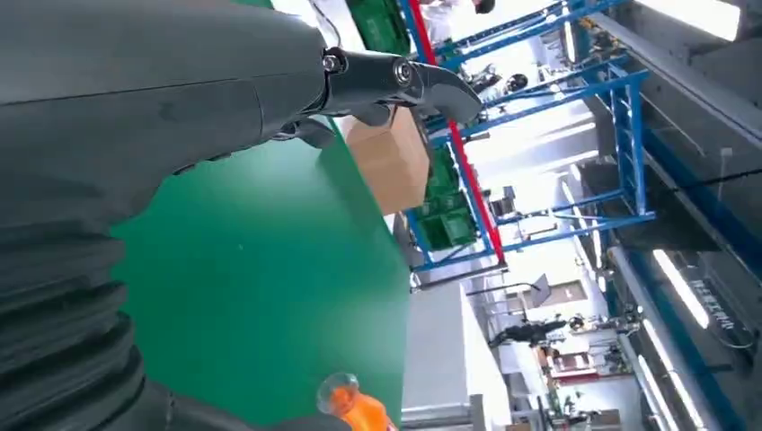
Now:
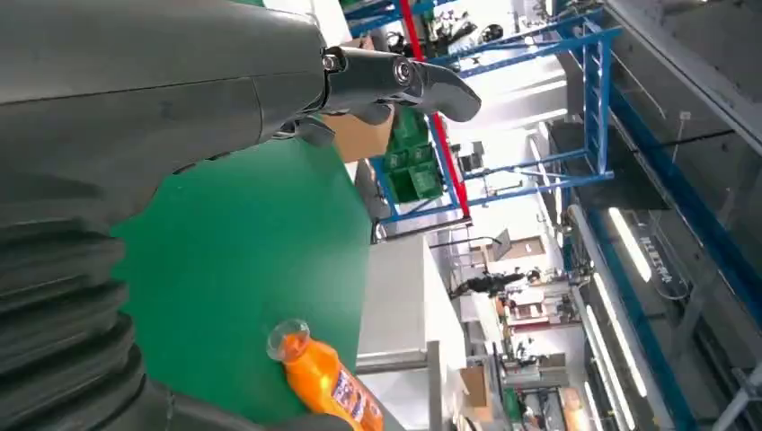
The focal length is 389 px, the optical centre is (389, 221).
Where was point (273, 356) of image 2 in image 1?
[323, 409]
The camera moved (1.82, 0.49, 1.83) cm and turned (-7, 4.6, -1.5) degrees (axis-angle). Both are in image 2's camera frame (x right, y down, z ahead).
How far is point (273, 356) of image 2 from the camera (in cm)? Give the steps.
In image 1: (323, 409)
Lens distortion: small
With the camera's turn undone = (323, 409) rotated by (7, -4.6, 1.5) degrees = (290, 354)
Parallax in x = 290 - 273 = 17 px
Pixels from centre = 290 - 389 = -99 px
Depth = (focal length × move right - pixels from centre × move ahead) / parallax = (389 × 1.82 - (-99) × 1.83) / 17 = (707.98 - (-181.17)) / 17 = 889.15 / 17 = 52.3 cm
